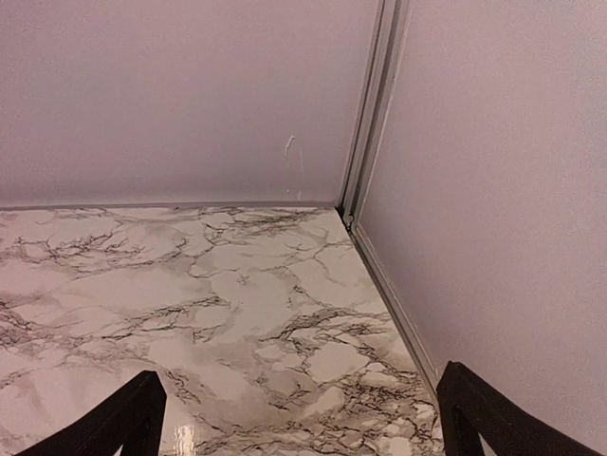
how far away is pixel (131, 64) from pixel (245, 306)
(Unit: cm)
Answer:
33.7 cm.
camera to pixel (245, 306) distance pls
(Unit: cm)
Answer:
31.9 cm.
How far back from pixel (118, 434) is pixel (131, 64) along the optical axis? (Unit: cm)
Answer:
29.3 cm.
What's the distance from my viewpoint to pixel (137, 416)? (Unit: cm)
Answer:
7.4 cm.
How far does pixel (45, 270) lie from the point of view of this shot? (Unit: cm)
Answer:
30.4 cm.
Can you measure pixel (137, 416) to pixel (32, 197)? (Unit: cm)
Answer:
52.3 cm.
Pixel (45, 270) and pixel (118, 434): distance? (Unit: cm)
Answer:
34.6 cm.
